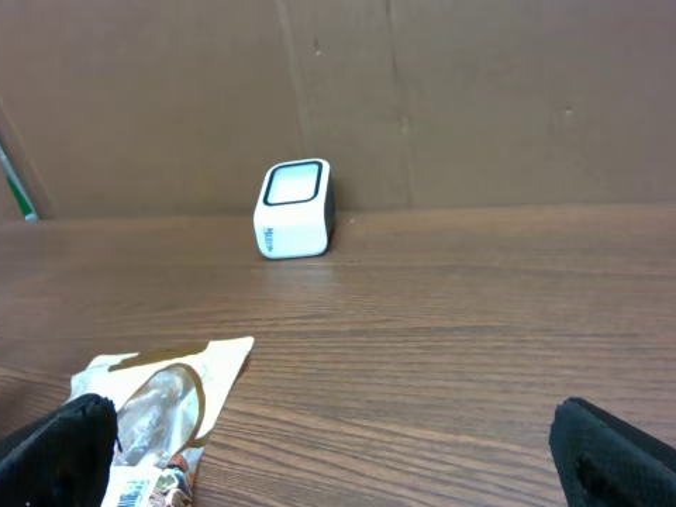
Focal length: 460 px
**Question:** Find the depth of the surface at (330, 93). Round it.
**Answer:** 62 cm, roughly.

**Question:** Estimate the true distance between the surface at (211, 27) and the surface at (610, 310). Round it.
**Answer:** It's about 60 cm.

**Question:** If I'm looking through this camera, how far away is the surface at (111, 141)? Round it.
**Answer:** The depth is 80 cm.

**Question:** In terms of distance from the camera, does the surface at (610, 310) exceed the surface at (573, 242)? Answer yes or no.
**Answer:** No

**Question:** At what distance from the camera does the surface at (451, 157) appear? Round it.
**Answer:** 60 cm.

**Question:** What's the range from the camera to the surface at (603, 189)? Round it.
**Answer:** The camera is 56 cm from the surface at (603, 189).

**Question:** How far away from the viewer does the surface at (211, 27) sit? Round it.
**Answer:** Somewhere near 63 cm.

